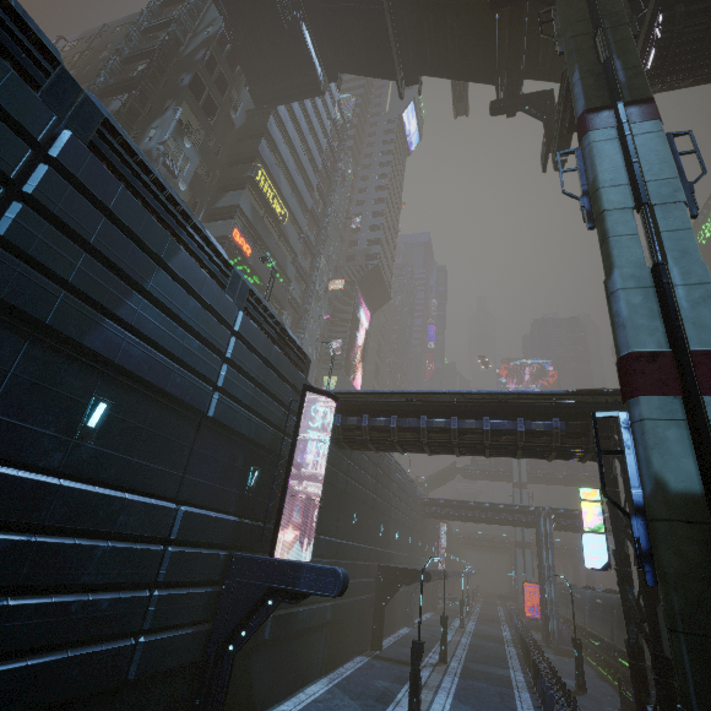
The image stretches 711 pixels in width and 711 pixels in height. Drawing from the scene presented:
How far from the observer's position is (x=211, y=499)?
444 inches

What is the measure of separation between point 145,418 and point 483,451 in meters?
13.6

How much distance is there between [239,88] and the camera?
35.1m

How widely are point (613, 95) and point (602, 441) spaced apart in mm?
12043

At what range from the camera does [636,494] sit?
7703 millimetres

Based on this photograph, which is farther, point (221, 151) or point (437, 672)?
point (221, 151)

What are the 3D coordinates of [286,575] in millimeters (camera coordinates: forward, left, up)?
(10879, 1937, -6215)

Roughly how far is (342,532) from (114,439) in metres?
15.4

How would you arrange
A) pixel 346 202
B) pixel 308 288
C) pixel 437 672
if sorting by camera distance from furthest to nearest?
pixel 346 202, pixel 308 288, pixel 437 672

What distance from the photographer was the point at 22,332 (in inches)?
275

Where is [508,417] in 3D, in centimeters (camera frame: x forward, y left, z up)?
(1630, -648, -265)

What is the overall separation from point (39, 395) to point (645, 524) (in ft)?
38.2

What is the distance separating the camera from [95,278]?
8.06m

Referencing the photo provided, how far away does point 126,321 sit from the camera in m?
8.70

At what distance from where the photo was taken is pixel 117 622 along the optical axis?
320 inches

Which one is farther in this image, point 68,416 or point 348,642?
point 348,642

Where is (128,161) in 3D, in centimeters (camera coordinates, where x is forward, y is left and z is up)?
(947, 526, 449)

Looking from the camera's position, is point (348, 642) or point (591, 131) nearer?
point (591, 131)

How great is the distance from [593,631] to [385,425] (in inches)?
1046

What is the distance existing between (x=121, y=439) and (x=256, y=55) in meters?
32.9

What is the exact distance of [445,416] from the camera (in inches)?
674

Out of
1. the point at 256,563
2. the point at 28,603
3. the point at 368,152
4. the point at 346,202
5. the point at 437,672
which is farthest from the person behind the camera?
the point at 368,152

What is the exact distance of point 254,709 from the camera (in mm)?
12845
